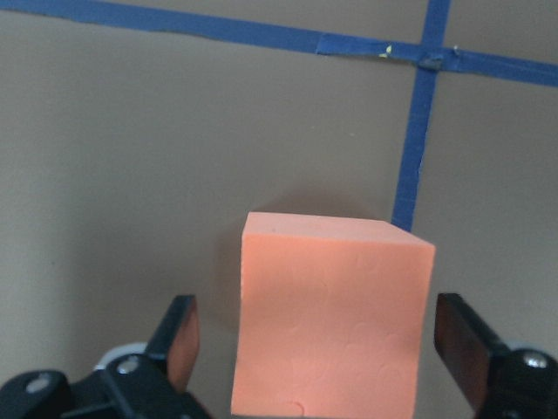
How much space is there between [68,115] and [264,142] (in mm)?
86

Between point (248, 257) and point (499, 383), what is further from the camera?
point (248, 257)

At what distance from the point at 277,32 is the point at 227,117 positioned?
0.139 ft

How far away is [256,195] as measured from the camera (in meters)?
0.185

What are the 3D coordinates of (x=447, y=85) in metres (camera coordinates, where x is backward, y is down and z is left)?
(-0.183, -0.055, -0.072)

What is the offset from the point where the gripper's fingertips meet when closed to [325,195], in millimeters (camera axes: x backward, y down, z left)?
(-27, -45, -7)

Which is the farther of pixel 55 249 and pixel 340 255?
pixel 55 249

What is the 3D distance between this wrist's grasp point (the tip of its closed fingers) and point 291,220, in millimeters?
35

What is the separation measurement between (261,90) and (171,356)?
0.116 meters

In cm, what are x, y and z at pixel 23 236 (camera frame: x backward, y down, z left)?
(-18.4, 1.3, 11.9)

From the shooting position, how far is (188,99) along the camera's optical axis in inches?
7.06

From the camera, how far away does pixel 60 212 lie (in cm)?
18.3

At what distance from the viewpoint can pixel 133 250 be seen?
7.34 inches

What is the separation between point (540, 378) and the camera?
94 millimetres

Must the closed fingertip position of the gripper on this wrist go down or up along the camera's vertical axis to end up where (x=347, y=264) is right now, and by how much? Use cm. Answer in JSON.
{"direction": "up", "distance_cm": 2.1}

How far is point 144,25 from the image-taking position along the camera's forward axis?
0.574 ft

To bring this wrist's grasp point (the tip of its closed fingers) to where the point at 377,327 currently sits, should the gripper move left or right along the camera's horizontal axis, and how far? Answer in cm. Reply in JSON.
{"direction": "right", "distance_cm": 1.8}

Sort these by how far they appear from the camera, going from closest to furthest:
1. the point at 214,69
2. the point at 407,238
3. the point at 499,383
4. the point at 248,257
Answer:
the point at 499,383 → the point at 248,257 → the point at 407,238 → the point at 214,69

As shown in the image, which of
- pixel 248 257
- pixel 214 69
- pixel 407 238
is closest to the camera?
pixel 248 257

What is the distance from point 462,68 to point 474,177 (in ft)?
0.162

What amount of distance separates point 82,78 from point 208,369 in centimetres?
14.4

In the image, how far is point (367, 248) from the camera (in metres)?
0.128

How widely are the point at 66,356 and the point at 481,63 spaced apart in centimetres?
23.3

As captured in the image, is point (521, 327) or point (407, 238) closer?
point (407, 238)

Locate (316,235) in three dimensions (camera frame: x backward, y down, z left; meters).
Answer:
(-0.132, 0.009, -0.010)

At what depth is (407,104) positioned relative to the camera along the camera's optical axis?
7.21 inches

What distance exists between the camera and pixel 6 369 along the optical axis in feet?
0.625
